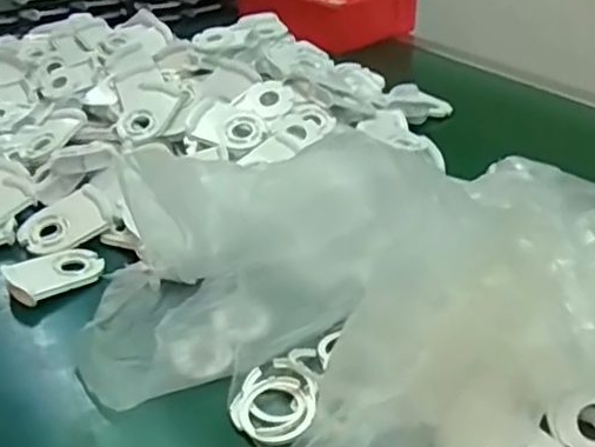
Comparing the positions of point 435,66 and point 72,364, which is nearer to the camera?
point 72,364

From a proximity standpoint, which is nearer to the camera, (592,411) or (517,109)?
(592,411)

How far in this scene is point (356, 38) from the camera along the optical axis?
1235 mm

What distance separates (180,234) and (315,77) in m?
0.423

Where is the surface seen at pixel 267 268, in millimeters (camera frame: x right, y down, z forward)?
(-23, 34, 542)

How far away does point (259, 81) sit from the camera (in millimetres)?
797

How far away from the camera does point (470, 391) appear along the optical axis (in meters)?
0.439

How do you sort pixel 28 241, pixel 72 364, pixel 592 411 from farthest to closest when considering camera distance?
1. pixel 28 241
2. pixel 72 364
3. pixel 592 411

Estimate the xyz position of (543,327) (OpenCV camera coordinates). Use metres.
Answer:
(0.145, 0.061, 0.427)

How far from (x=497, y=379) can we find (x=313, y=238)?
0.558 feet

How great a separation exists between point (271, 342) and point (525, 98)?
93.2cm

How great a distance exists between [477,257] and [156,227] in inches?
8.23

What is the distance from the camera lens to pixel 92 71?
3.107 ft

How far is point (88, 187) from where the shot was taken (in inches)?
27.59

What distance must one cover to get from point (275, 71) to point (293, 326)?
419 millimetres

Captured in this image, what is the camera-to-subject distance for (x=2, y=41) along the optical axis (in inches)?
43.11

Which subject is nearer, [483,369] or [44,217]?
[483,369]

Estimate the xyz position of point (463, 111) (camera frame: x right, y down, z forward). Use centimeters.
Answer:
(31.0, -20.9, 133.3)

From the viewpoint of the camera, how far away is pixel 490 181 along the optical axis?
0.616 meters

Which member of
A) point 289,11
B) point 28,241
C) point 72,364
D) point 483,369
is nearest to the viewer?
point 483,369

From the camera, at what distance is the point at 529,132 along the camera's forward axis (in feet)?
4.377

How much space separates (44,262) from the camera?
638 mm

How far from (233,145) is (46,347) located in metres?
0.283
